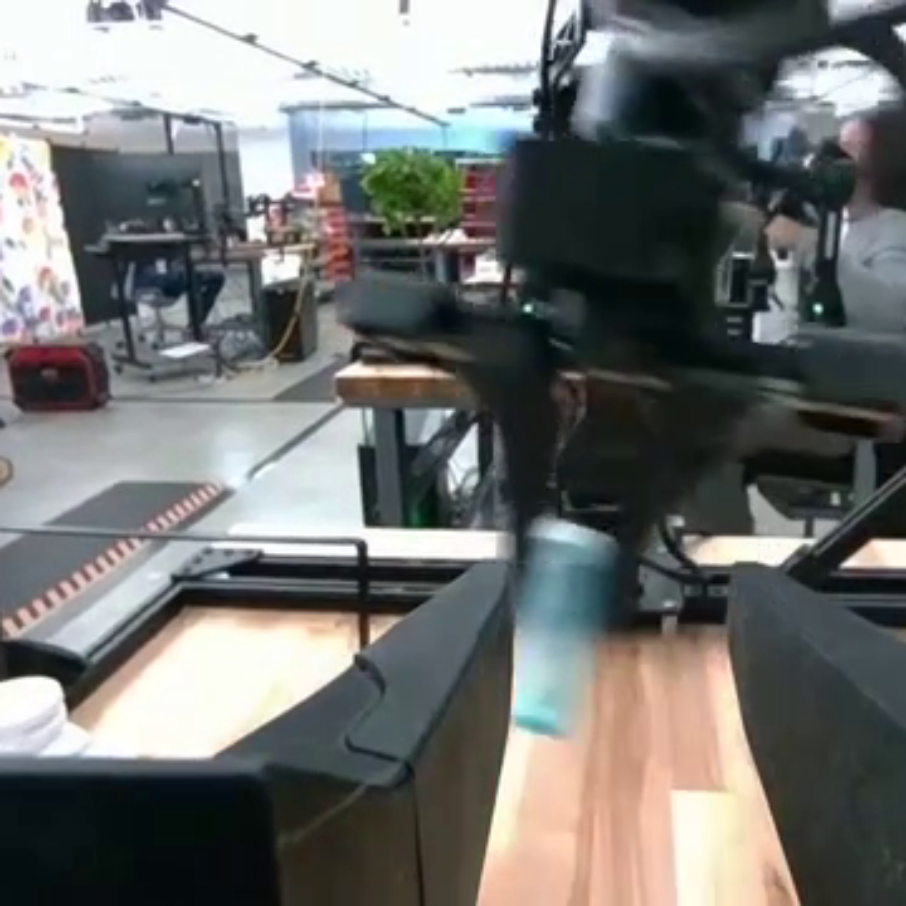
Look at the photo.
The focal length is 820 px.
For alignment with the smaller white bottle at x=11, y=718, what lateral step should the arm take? 0.248 m to the left
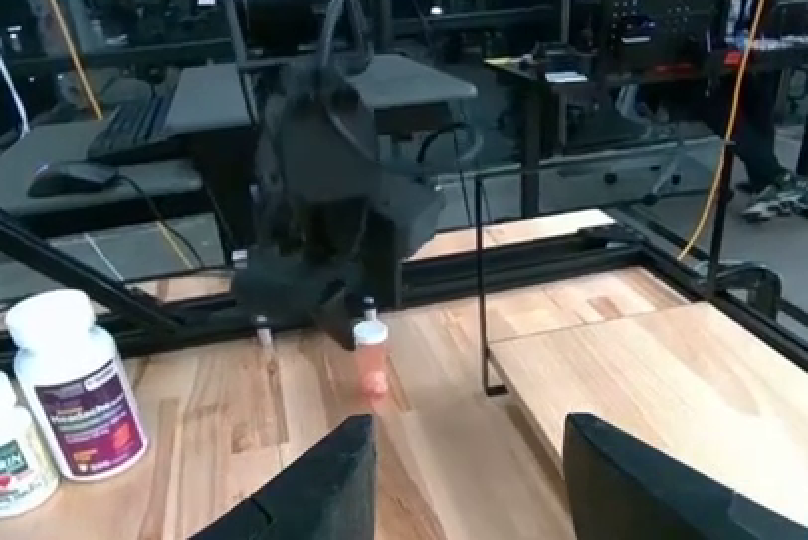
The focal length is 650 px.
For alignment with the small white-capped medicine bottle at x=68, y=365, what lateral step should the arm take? 0.242 m to the left
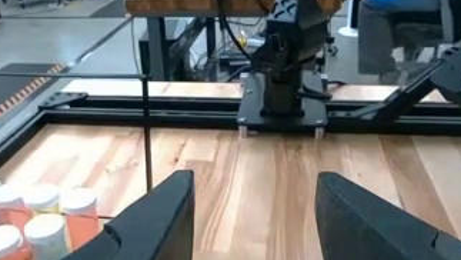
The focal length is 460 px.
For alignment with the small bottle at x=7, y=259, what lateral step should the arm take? 0.154 m to the left
